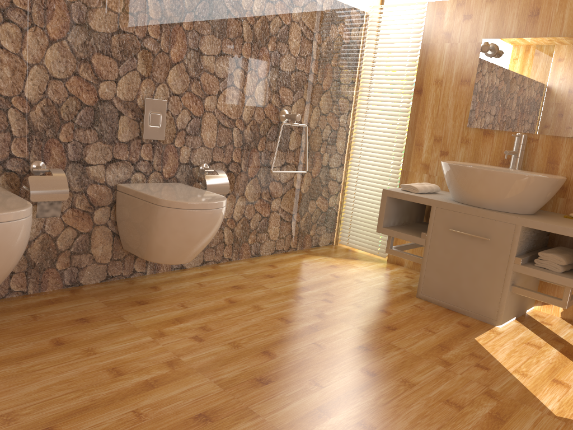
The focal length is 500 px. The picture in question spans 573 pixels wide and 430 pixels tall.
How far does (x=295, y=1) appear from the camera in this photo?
2992 millimetres

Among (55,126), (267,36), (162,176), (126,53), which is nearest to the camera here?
(55,126)

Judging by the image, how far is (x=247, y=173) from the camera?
3009 mm

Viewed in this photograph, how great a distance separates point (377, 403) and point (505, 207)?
4.40 feet

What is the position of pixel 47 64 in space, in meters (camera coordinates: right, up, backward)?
(-1.00, 0.63, -2.08)

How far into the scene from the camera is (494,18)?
2.92m

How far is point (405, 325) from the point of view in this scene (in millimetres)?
2402

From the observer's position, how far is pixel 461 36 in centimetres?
306

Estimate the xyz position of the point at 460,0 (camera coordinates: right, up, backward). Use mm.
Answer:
(1070, 1322, -3057)

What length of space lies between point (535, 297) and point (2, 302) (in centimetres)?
246

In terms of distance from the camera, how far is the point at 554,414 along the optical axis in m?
1.76

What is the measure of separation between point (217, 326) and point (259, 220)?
112 cm

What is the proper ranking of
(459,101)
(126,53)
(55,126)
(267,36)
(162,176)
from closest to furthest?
(55,126) < (126,53) < (162,176) < (267,36) < (459,101)

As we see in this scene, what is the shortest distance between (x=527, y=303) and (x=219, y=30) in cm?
226

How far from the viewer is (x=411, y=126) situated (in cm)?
334

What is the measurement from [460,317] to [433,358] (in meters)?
0.59

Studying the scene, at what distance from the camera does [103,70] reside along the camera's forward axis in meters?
2.25

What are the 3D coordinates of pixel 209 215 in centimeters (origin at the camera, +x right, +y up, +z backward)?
(-34, 0, -222)

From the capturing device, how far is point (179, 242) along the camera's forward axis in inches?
87.9

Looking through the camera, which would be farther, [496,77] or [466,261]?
[496,77]

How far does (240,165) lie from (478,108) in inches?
58.3

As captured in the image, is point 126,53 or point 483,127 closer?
point 126,53

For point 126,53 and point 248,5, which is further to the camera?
point 248,5
